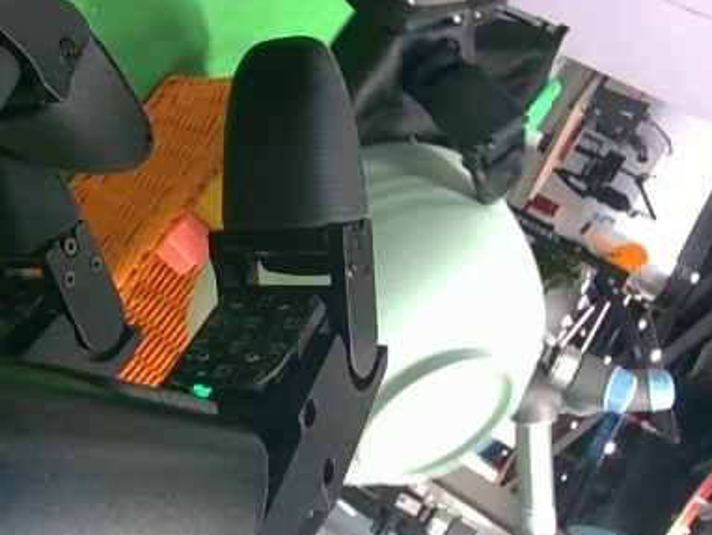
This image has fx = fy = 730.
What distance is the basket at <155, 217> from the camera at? The distance from the camera to the basket at <155, 217> is 37.9 centimeters.
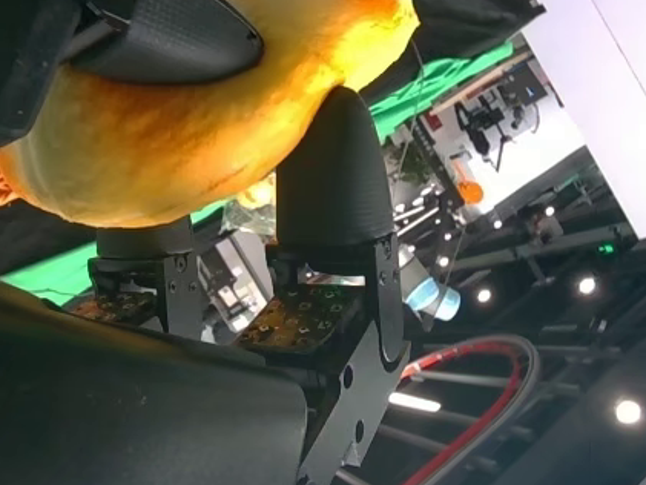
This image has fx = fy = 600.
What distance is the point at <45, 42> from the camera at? The distance from the camera to the point at <45, 42> is 7.0 centimeters.
